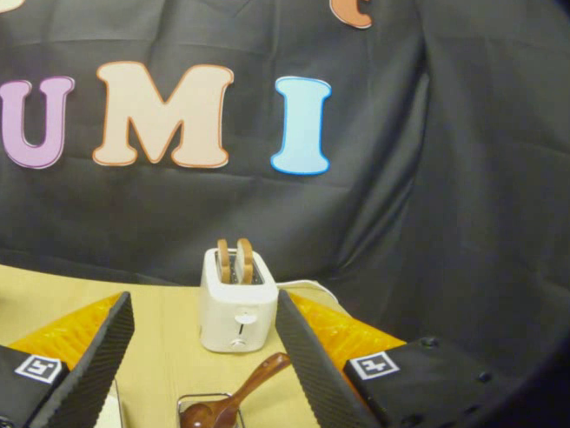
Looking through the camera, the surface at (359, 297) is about 96.0 cm away.
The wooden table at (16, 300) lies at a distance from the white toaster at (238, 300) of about 52.8 cm.
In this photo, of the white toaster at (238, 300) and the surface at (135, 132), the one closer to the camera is the white toaster at (238, 300).
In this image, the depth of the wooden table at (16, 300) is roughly 39.1 cm.
